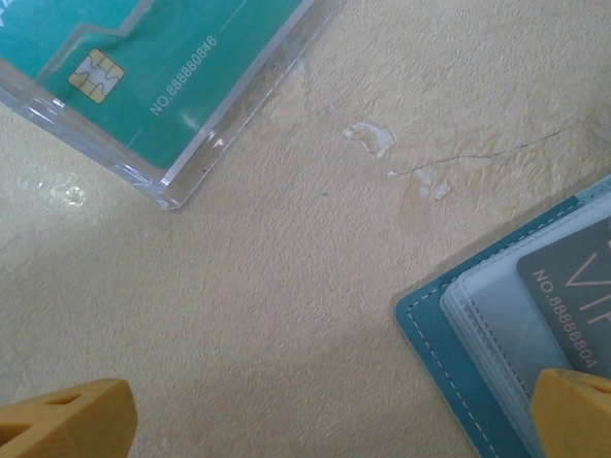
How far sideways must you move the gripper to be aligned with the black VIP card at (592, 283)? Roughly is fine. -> Just about 6 cm right.
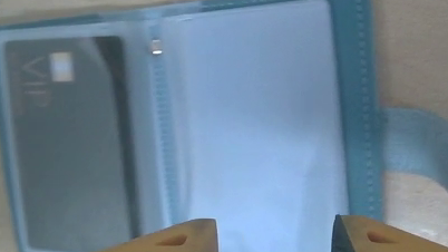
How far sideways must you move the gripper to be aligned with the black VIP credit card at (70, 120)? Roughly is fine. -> Just about 8 cm left.
